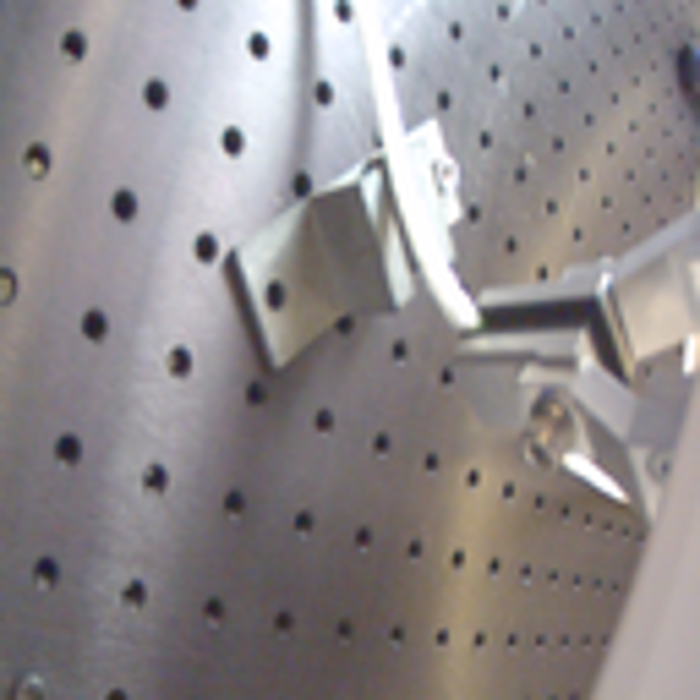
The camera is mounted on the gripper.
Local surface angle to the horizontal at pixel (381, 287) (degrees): 89
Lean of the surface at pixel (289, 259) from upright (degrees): 89
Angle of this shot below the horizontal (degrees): 53
